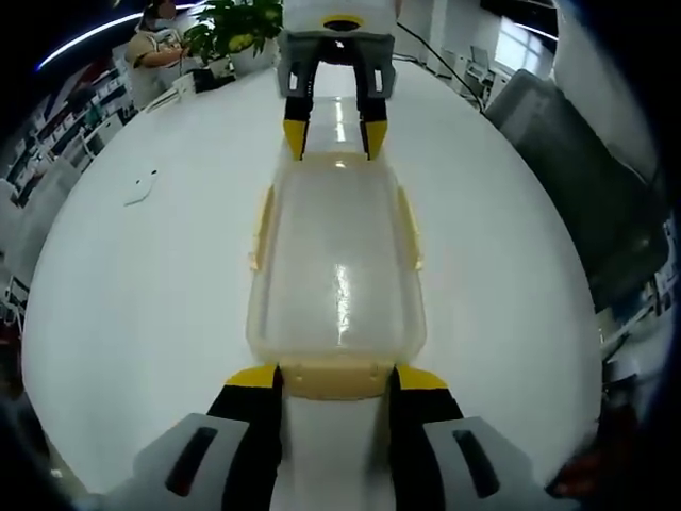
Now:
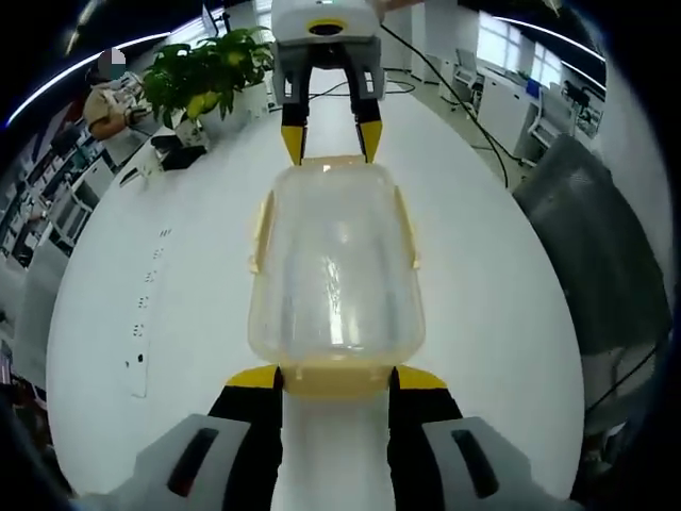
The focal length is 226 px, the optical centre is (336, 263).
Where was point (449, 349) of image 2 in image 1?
[417, 148]
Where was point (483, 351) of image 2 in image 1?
[449, 158]
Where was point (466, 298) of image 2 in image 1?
[431, 133]
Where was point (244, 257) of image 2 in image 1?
[264, 109]
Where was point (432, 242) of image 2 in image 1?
[406, 110]
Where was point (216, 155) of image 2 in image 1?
[245, 80]
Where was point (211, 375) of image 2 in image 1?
[216, 160]
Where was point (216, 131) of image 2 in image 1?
[245, 67]
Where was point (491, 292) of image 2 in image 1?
[454, 137]
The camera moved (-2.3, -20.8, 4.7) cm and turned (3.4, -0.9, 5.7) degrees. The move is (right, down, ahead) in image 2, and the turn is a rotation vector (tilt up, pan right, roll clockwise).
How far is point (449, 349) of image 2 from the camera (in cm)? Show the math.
Match in image 1: (417, 148)
Lens distortion: too large to triangulate
Estimated depth ≈ 18.2 cm
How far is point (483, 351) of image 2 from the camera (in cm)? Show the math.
Match in image 1: (449, 158)
Lens distortion: too large to triangulate
Estimated depth ≈ 17.6 cm
